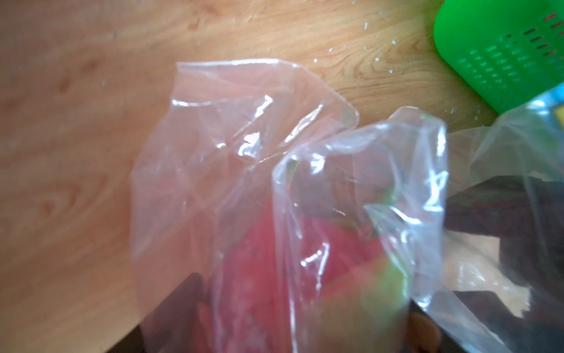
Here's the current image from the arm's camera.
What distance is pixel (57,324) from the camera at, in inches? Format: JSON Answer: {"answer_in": 5}
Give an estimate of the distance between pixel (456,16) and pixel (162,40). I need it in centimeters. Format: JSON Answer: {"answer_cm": 25}
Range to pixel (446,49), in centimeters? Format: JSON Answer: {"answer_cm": 20}
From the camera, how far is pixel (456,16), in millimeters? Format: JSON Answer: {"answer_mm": 174}
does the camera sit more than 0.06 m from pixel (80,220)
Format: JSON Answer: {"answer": true}
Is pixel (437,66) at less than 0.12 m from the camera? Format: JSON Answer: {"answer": false}
